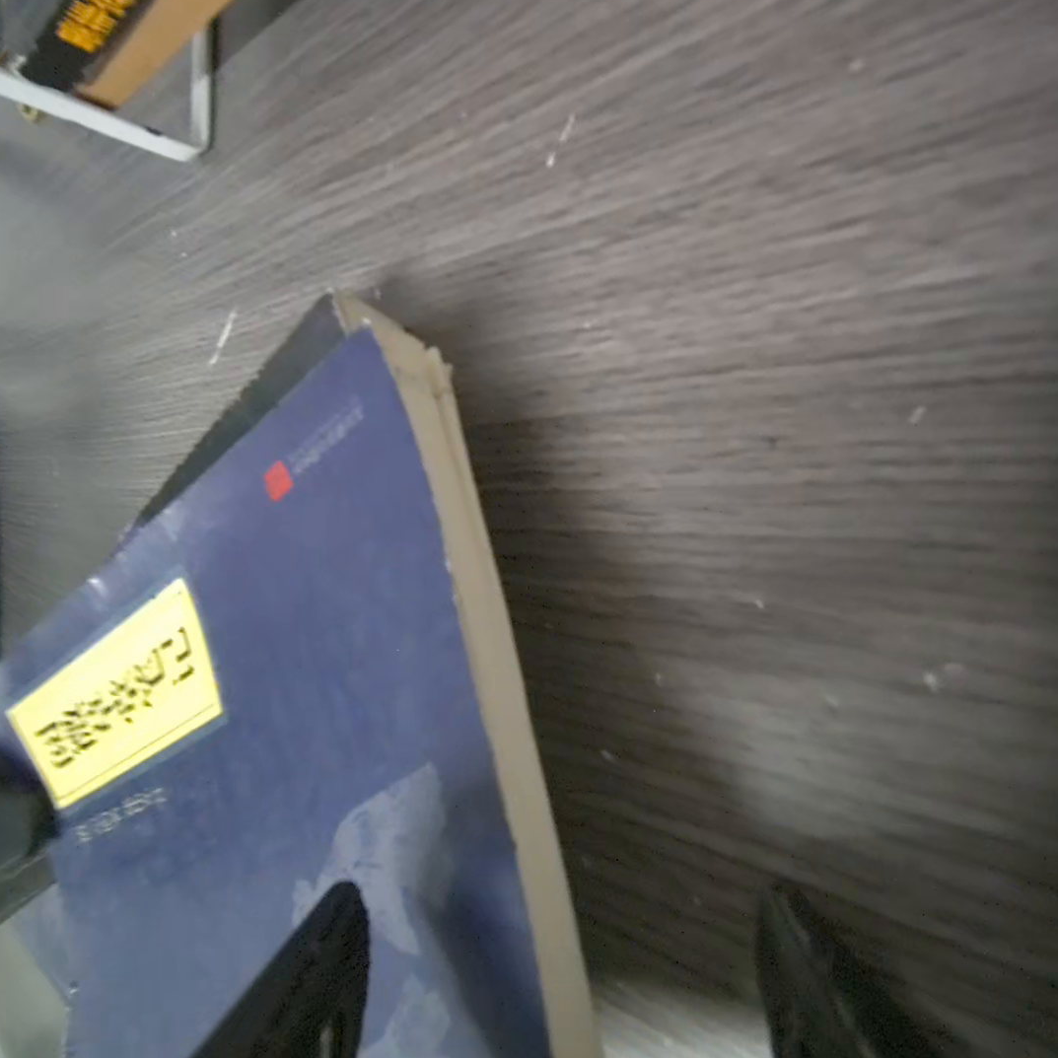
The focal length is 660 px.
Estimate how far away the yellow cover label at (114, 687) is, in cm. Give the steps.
Actual span: about 3.3 cm
Opposite edges: (89, 646), (157, 755)
Apparent span = sqrt((157 - 89)^2 + (755 - 646)^2) = 128 px
Distance from the camera = focal length * actual span / apparent span = 660 * 3.3 / 128 = 17.0 cm
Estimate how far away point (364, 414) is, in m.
0.114
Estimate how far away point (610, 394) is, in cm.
11.5
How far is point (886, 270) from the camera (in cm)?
8.7
